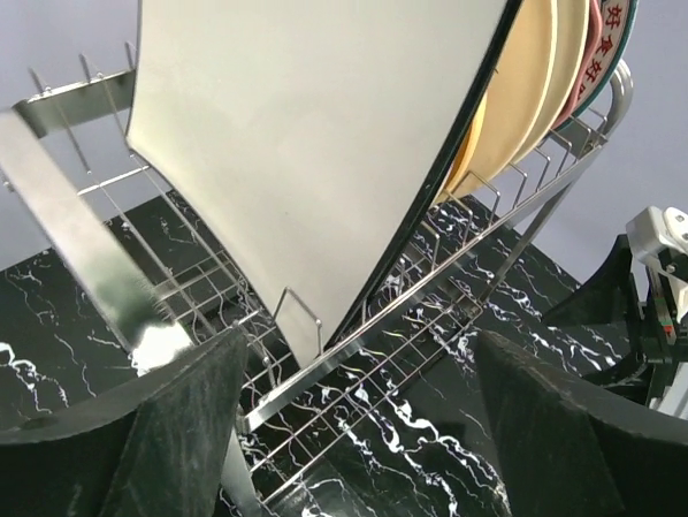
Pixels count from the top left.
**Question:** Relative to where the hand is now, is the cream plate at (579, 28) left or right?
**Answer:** Right.

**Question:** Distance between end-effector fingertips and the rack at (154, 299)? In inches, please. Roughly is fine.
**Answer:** 3 inches.

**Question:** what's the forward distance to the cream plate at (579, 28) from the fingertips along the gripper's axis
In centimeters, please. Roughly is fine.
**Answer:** 18 centimeters.

